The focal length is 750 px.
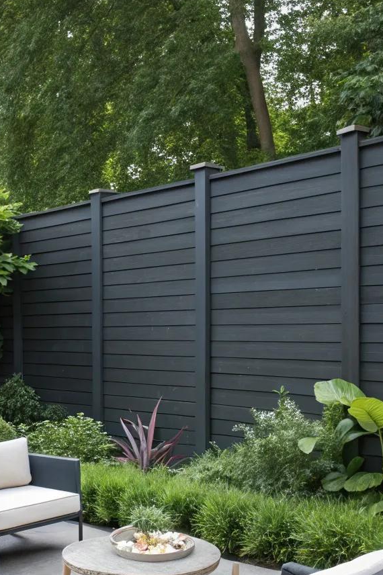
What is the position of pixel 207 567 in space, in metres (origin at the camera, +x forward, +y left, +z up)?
(3.80, -0.09, -1.45)

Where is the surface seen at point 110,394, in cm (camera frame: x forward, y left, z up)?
(775, 85, -113)

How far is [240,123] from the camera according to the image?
1297cm

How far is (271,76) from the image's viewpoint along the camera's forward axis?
1333cm

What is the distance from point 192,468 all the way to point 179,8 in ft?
27.8

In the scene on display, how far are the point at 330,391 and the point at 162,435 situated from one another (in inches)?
86.9

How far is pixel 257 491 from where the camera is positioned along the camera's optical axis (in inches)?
219

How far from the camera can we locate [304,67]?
40.2 ft

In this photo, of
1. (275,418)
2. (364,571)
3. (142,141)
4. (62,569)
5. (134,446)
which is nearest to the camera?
(364,571)

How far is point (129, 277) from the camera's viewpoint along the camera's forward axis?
7.63 metres

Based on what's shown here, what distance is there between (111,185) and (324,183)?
7.87 m

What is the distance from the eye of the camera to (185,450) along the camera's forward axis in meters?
6.92

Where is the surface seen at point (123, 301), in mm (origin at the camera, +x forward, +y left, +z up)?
(7677, 697, -144)

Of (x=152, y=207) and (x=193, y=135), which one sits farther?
(x=193, y=135)

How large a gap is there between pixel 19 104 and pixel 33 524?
8088 millimetres

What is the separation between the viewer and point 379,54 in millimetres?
8494

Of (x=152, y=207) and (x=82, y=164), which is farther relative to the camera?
(x=82, y=164)

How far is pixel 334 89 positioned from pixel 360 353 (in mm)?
6424

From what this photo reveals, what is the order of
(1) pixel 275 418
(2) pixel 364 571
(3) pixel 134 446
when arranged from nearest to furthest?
(2) pixel 364 571
(1) pixel 275 418
(3) pixel 134 446

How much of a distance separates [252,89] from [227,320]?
567 cm

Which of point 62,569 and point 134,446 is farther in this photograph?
point 134,446

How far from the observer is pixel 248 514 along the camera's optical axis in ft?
16.2

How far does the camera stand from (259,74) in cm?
1167
